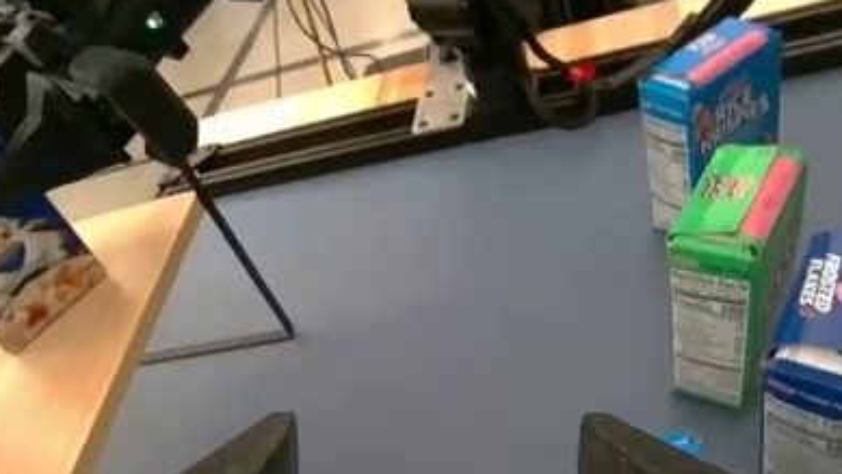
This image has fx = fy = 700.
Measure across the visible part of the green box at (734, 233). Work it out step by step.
Physical span ≈ 13.2 cm
Endpoints: (689, 392), (759, 146)
Apparent span = √((759 − 689)² + (392 − 146)²) = 256 px
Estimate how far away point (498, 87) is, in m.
0.609
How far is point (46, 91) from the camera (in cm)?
33.7
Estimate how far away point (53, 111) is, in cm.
34.2
